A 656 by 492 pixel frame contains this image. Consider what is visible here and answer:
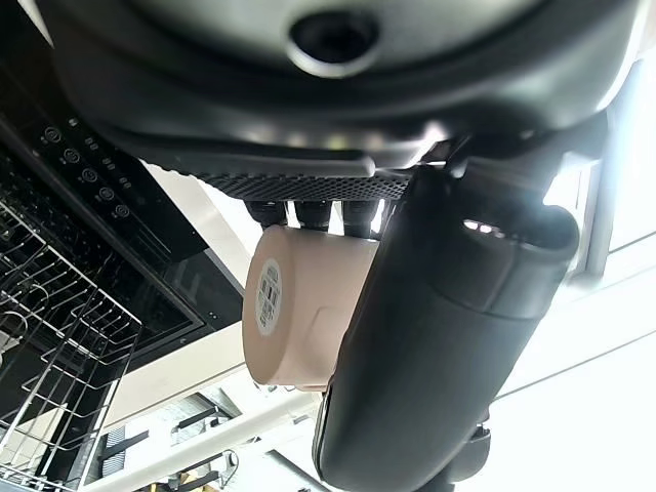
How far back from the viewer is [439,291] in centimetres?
6.4

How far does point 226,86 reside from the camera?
0.047 metres

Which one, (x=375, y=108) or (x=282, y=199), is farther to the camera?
(x=282, y=199)

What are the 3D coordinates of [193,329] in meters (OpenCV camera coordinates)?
(-0.264, 0.125, 0.549)

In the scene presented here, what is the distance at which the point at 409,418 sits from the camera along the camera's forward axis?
80 millimetres

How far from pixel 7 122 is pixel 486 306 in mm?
507

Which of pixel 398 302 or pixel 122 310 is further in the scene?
pixel 122 310

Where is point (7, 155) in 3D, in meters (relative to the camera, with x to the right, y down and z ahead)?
(-0.391, -0.121, 0.355)

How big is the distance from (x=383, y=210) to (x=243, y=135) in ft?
0.322

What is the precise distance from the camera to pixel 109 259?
0.450 metres

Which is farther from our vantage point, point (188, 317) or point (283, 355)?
point (188, 317)

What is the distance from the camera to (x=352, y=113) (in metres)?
0.049

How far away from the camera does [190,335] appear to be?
554 mm

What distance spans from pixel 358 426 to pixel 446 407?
0.025 meters

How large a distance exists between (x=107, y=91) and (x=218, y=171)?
0.020 meters

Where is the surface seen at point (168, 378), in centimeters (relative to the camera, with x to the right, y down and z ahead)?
(-33.8, 23.3, 60.5)

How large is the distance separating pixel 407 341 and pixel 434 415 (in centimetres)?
2.4

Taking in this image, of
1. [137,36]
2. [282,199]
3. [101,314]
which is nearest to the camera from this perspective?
[137,36]

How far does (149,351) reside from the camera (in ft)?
1.820

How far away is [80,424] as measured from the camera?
43.0cm

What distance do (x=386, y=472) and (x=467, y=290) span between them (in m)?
0.063

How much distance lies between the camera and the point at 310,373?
0.144m

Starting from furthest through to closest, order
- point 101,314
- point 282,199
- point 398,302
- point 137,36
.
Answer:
point 101,314 → point 282,199 → point 398,302 → point 137,36
